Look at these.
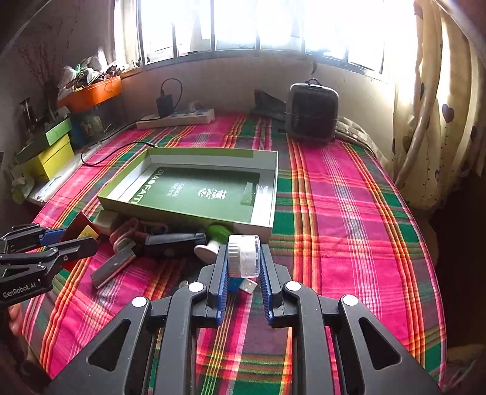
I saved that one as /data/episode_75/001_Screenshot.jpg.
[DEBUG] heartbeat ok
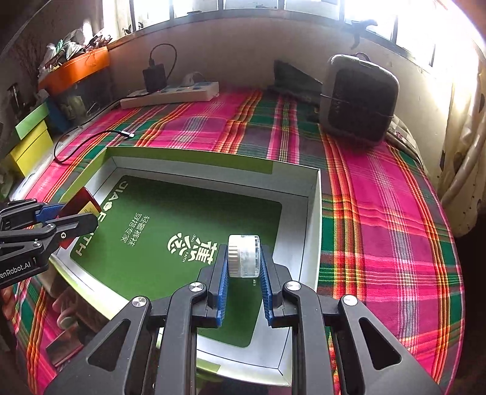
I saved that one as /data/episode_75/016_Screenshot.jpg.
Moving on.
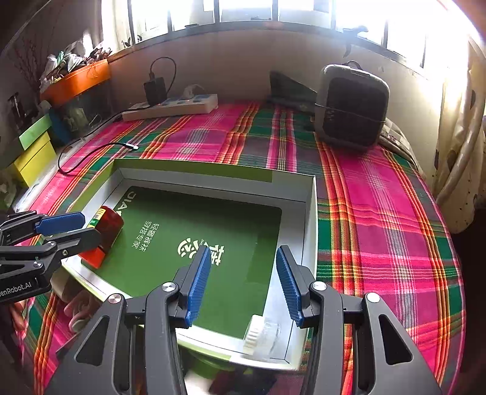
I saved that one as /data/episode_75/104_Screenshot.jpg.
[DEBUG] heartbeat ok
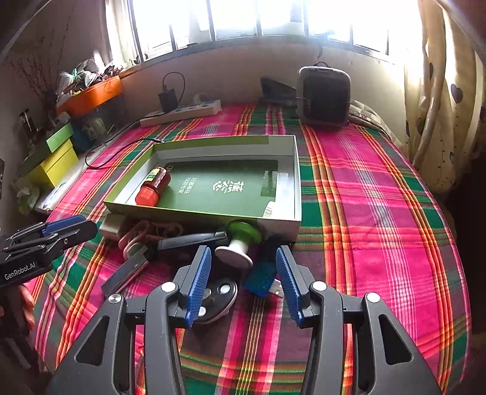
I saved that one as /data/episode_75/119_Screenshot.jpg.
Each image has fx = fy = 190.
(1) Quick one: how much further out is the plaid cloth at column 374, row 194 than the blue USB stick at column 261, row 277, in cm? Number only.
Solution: 6.3
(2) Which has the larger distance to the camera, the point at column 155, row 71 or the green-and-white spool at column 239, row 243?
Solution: point at column 155, row 71
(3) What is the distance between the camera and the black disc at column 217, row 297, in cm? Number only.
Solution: 12.7
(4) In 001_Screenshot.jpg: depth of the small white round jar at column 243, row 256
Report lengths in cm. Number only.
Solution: 10.3
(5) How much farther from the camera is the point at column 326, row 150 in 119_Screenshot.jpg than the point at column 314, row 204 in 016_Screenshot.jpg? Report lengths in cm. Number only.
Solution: 15.7
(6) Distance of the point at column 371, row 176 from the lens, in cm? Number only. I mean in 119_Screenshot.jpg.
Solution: 23.2
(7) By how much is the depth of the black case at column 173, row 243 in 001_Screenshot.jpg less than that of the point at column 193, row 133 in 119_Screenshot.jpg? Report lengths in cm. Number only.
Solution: 20.7
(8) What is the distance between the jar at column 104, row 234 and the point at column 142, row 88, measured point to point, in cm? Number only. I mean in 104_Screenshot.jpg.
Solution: 51.1
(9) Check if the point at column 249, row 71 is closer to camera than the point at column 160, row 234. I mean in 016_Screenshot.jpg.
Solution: No.
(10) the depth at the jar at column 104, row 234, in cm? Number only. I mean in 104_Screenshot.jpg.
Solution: 13.9
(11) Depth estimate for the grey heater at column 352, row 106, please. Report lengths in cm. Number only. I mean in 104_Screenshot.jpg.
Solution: 21.2
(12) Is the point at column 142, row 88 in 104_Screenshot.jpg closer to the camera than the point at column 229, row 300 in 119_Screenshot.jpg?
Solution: No.
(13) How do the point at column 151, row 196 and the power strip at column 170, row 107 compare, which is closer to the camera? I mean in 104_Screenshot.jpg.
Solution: point at column 151, row 196
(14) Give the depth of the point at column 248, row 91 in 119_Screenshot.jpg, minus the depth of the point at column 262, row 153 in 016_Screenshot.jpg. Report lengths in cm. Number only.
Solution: 28.3
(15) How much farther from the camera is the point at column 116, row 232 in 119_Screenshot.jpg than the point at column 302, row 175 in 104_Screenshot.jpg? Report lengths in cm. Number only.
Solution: 2.6
